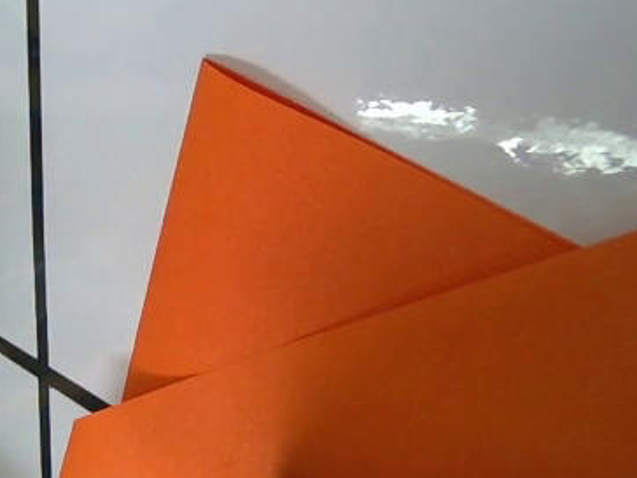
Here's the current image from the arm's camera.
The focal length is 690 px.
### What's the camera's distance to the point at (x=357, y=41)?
7.6 centimetres

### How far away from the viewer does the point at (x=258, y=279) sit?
8.8 centimetres

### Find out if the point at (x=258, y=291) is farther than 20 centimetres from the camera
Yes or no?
No

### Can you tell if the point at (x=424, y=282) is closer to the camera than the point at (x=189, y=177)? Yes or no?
Yes

